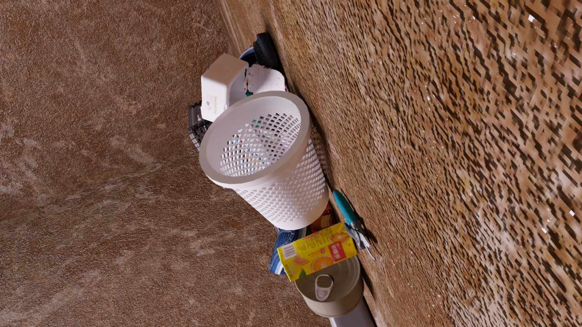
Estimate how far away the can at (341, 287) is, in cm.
81.1
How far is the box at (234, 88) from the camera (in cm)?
78.8
